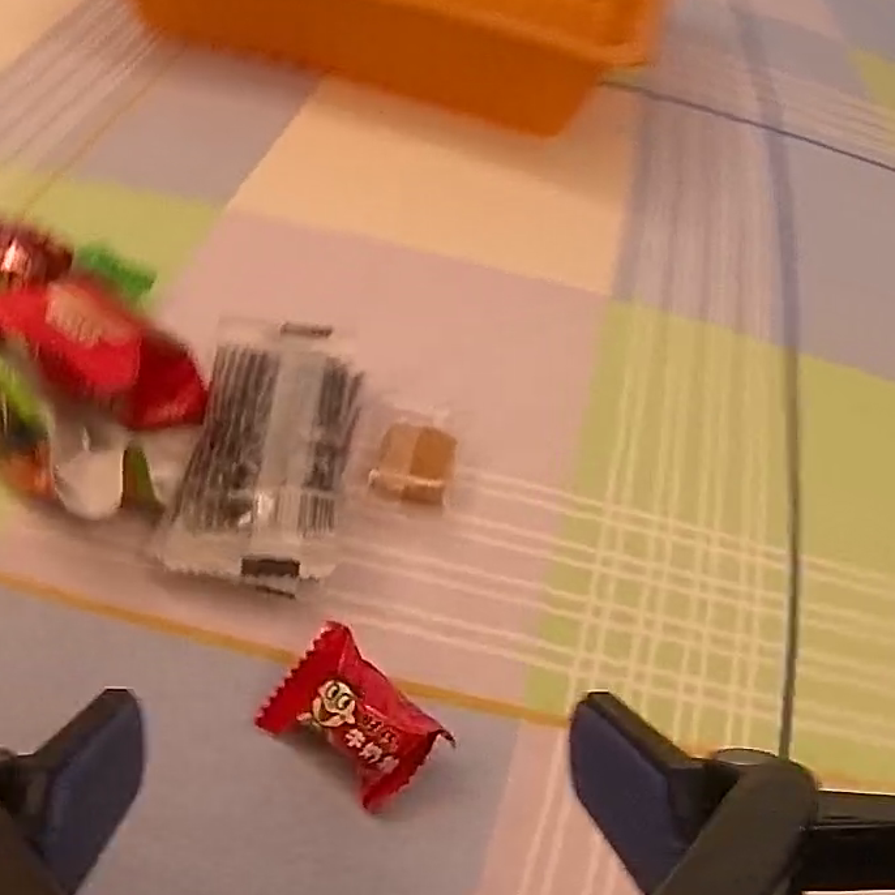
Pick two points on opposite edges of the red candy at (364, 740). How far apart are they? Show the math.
Actual span ≈ 3.7 cm
Endpoints: (294, 667), (405, 783)
Span in pixels = √((405 − 294)² + (783 − 667)²) = 161 px
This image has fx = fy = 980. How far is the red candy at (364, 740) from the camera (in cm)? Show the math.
Distance = focal length × actual span / span in pixels = 980 × 3.7 / 161 = 22.5 cm
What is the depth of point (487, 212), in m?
0.37
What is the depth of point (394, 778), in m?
0.21
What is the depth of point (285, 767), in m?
0.22
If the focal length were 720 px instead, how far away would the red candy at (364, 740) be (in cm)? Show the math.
Distance = focal length × actual span / span in pixels = 720 × 3.7 / 161 = 16.5 cm
